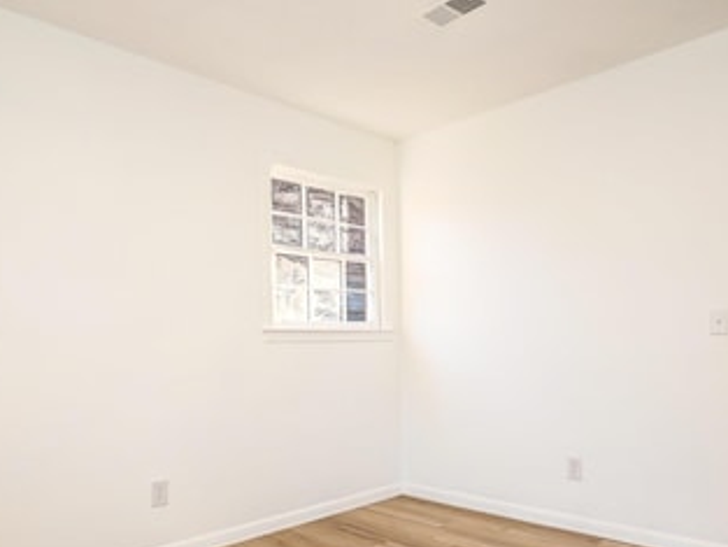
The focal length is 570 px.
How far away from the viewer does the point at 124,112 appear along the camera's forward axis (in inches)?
117

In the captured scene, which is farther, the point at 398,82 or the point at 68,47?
the point at 398,82

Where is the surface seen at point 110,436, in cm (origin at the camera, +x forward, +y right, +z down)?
(268, -122, 80)

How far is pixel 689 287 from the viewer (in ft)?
9.30

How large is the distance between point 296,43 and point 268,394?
189 cm

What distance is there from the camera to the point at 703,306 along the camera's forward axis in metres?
2.78

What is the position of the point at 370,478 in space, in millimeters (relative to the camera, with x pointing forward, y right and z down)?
(3839, 54, 1450)

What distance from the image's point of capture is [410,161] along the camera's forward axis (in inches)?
169

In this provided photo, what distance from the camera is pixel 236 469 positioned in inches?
123

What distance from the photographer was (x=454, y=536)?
3.04 metres

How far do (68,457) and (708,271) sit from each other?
125 inches

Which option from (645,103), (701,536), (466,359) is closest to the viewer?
(701,536)

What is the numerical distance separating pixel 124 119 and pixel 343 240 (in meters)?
1.60

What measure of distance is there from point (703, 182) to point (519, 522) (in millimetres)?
2130

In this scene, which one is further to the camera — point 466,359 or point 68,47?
point 466,359

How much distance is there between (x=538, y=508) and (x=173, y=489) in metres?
2.10

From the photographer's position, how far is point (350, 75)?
3303mm

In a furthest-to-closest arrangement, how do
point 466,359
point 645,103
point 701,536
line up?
point 466,359 → point 645,103 → point 701,536

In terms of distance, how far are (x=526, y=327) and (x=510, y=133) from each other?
122cm

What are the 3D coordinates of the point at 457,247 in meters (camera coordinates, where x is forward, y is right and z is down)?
(3.92, 0.64, -0.15)

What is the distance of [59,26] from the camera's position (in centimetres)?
281

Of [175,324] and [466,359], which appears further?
[466,359]

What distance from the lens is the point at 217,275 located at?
321cm
